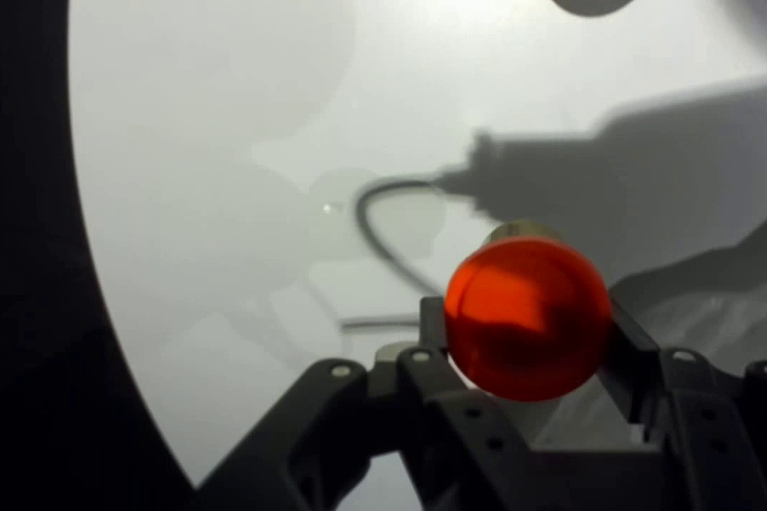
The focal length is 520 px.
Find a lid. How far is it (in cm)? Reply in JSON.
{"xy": [536, 354], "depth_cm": 15.6}
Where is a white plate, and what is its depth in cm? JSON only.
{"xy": [763, 320], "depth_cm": 28.1}
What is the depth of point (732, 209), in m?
0.271
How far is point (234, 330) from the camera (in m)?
0.366
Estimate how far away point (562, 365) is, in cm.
15.4
